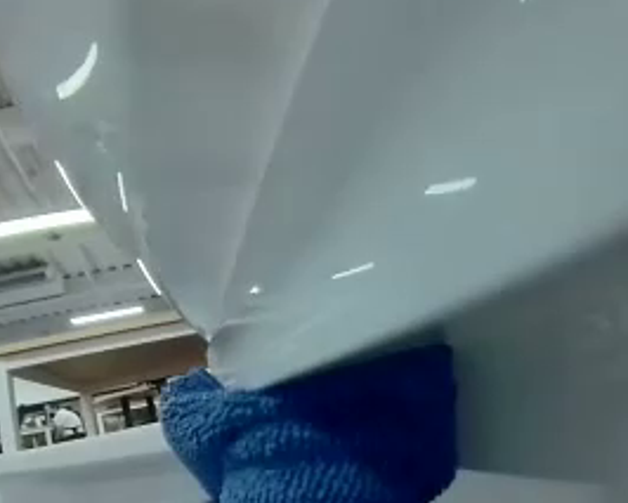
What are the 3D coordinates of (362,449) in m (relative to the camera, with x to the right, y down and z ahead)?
(0.011, 0.044, 0.072)

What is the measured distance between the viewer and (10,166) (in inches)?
101.35

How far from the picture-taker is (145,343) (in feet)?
3.676

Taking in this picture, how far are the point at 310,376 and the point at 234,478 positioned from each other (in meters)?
0.030

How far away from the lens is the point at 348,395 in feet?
0.254

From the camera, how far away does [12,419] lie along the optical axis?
2.765 feet

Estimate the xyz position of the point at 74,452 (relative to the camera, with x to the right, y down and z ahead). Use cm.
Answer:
(-16.6, 13.0, 19.0)

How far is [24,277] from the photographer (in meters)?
3.743

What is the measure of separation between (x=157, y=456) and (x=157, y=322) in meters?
1.065

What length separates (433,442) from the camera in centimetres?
7.7

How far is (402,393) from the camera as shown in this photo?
0.257ft

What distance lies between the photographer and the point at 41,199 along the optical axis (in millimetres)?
3023

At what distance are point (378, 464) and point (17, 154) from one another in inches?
138.23

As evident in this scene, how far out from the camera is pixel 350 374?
0.079 m

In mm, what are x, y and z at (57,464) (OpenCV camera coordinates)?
(-190, 146, 196)
